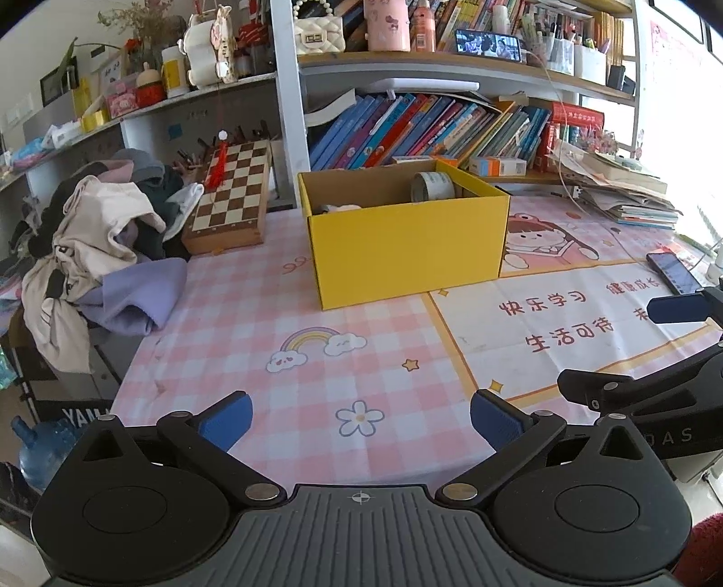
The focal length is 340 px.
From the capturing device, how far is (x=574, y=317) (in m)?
0.359

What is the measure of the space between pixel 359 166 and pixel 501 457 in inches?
30.38

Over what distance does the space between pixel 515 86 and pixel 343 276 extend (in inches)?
34.17

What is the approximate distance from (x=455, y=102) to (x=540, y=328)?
60.9 centimetres

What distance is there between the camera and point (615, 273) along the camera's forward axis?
433 millimetres

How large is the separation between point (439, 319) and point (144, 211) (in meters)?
0.457

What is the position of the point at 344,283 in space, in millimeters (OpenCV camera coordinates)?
(-20, -32, 382)

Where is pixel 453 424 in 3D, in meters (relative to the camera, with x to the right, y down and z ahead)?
(0.076, 0.094, 0.264)

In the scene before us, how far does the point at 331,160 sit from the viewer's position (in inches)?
28.71

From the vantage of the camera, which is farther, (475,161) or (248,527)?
(475,161)

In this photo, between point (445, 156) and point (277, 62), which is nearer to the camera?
point (277, 62)

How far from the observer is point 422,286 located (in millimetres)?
410

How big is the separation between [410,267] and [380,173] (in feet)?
0.725

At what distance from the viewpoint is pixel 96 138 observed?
0.720 meters

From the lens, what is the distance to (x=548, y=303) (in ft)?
1.261

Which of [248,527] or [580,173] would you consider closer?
[248,527]

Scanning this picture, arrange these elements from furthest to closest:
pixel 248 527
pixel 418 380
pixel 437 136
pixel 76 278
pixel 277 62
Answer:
pixel 437 136, pixel 277 62, pixel 76 278, pixel 418 380, pixel 248 527

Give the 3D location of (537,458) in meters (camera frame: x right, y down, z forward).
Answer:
(0.043, 0.036, 0.070)

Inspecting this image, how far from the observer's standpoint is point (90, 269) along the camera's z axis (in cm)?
38.3

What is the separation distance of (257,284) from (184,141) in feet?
2.298

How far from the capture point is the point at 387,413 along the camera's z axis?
0.278 m

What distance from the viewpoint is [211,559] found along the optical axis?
39 mm

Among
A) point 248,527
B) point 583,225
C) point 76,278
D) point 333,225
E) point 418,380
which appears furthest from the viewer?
point 583,225
